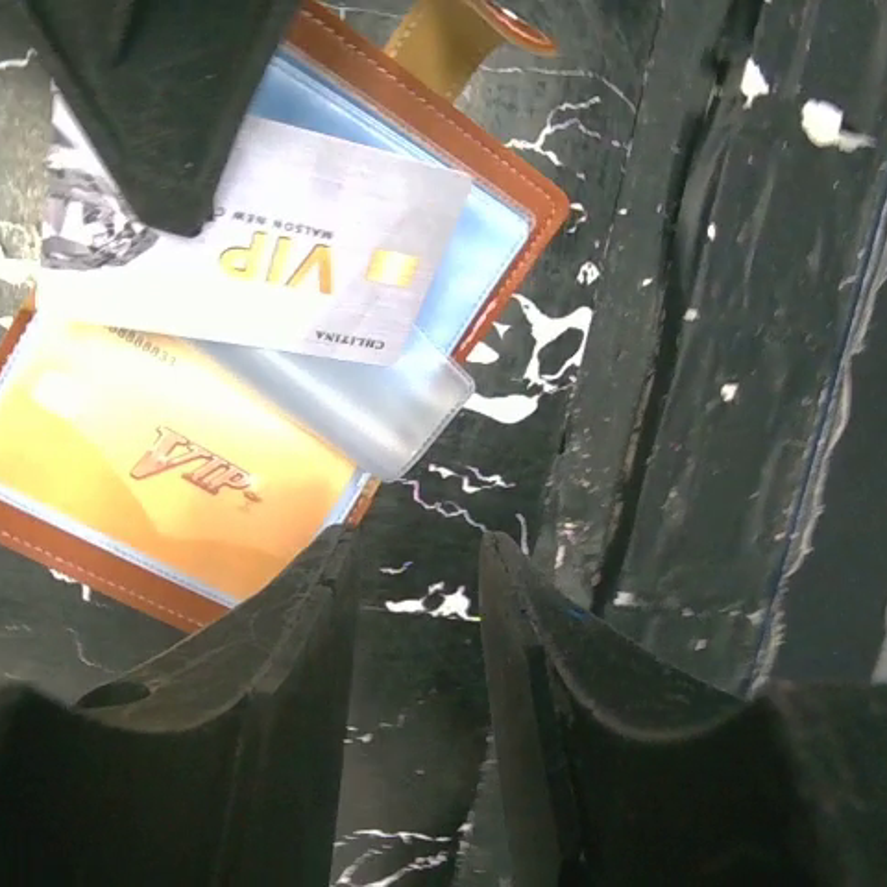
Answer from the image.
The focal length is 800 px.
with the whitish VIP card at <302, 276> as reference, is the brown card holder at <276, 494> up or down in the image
Down
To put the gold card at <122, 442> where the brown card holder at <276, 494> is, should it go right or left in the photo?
Right
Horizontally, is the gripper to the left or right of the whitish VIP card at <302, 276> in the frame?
Right
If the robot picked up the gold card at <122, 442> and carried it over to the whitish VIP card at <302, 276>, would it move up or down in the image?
Up
